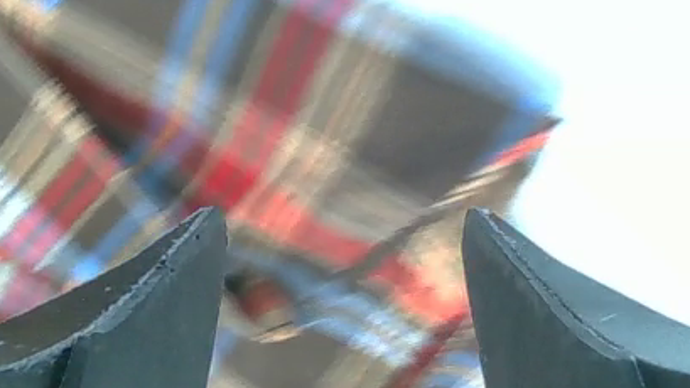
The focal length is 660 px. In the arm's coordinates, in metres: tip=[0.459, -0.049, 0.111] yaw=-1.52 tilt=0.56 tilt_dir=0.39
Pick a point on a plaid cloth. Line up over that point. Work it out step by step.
Plaid cloth: at (58, 58)
Where the gripper would land: (389, 98)
Gap right in the picture ≈ -0.130 m
Gap up in the picture ≈ 0.008 m
Picture right, in the arm's axes = (cos(yaw), sin(yaw)) = (cos(-1.52), sin(-1.52)) = (0.051, -0.999)
Picture up, in the arm's axes = (-sin(yaw), cos(yaw)) = (0.999, 0.051)
Move = gap right × picture right + gap up × picture up = -0.130 × (0.051, -0.999) + 0.008 × (0.999, 0.051) = (0.001, 0.130) m
Goal = tip + move = (0.459, -0.049) + (0.001, 0.130) = (0.460, 0.081) m
Distance to move = √(0.001² + 0.130²) = 0.130 m
Lined up before the move (within 0.02 m)? 0.130 ≥ 0.02, so no
